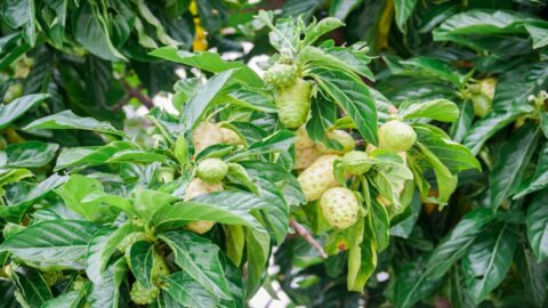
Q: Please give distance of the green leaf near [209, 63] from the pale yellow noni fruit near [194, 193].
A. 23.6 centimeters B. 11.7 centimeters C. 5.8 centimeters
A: A. 23.6 centimeters
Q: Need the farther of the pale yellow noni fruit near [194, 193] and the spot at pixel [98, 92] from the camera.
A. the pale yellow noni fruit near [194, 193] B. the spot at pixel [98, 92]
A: B. the spot at pixel [98, 92]
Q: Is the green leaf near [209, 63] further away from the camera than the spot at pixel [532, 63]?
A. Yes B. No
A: B. No
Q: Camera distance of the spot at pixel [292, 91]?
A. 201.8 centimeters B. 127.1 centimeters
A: A. 201.8 centimeters
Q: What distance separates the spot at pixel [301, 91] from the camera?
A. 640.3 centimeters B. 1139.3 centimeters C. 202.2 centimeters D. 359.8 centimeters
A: C. 202.2 centimeters
